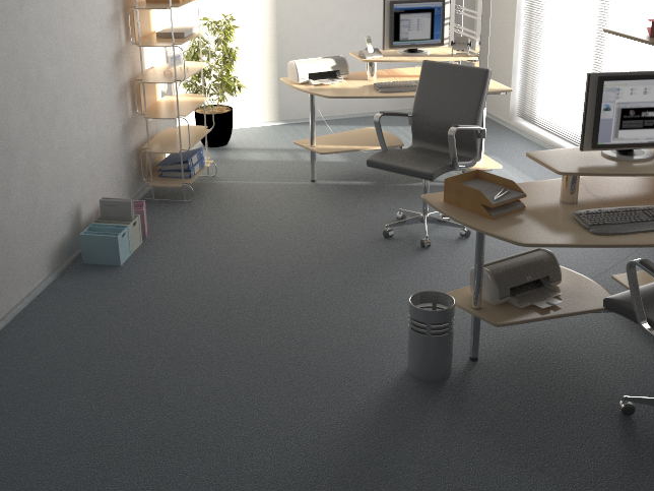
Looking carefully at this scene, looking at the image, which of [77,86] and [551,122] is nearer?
[77,86]

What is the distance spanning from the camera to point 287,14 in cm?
804

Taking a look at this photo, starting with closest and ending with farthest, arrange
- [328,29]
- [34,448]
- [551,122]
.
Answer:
[34,448], [551,122], [328,29]

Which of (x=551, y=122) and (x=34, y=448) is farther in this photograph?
(x=551, y=122)

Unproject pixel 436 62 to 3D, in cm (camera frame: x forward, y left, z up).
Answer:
(577, -70, 117)

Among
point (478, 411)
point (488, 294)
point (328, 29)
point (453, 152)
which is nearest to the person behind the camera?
point (478, 411)

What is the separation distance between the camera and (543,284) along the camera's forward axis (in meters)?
4.45

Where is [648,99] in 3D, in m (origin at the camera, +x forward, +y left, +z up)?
(4.25, -1.51, 0.69)

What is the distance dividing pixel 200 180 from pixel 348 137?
3.90ft

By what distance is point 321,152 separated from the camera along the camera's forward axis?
659 cm

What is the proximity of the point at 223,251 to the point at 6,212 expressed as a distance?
140cm

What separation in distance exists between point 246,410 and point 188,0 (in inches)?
132

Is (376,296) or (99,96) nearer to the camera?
(376,296)

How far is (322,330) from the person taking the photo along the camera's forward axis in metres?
4.66

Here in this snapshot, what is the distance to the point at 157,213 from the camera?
246 inches

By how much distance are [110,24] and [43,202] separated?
144cm

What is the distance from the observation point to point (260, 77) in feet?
26.9

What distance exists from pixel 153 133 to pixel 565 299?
12.0 feet

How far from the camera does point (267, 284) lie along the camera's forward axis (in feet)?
17.0

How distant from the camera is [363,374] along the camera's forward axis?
4.26 metres

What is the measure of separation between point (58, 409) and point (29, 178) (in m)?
1.52

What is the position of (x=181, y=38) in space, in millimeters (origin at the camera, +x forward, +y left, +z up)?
(6260, 1023, 1454)

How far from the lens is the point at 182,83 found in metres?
7.99
